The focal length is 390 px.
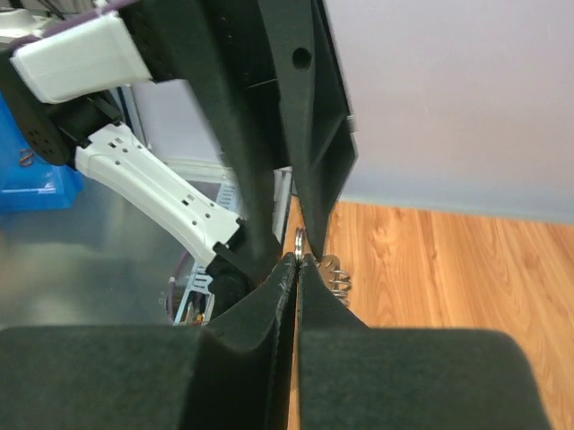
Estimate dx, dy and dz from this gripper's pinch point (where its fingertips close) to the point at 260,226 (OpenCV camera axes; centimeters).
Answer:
(-1.6, -1.4, 1.6)

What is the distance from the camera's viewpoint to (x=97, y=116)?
452mm

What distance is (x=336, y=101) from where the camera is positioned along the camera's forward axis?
18.7 centimetres

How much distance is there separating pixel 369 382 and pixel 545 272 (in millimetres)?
742

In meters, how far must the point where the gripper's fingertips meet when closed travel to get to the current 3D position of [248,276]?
0.309

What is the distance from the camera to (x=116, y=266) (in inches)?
23.99

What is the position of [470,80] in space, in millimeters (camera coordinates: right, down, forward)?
(297, -218, 600)

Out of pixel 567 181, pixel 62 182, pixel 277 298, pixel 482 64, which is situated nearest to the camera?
pixel 277 298

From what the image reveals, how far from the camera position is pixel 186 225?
0.453 meters

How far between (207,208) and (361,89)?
0.341 meters

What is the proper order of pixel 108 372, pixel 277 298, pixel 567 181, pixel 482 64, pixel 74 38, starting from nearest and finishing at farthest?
pixel 108 372, pixel 277 298, pixel 74 38, pixel 482 64, pixel 567 181

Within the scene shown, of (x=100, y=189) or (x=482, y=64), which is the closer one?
(x=482, y=64)

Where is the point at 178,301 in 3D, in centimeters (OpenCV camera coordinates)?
(-15.5, 12.5, 57.1)

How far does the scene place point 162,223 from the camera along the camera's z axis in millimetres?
469

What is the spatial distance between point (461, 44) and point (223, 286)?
49.3cm

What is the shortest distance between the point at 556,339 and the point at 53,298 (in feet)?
2.398

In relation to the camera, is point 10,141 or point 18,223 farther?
point 10,141

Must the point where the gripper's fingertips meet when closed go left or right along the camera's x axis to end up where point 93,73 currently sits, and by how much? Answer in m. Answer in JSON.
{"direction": "left", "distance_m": 0.175}

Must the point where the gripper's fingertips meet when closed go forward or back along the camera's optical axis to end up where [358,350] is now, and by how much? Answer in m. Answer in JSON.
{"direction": "back", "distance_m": 0.117}

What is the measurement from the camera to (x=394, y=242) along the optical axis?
66.2 cm

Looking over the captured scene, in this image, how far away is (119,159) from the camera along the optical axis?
0.446 m

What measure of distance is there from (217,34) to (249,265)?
12.34 inches

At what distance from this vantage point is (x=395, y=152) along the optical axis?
2.342ft

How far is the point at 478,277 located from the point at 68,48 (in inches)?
24.60

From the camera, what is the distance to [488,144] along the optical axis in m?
0.677

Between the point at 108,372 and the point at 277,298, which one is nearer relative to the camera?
the point at 108,372

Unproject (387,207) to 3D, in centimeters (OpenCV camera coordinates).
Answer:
(19.3, -1.5, 72.2)
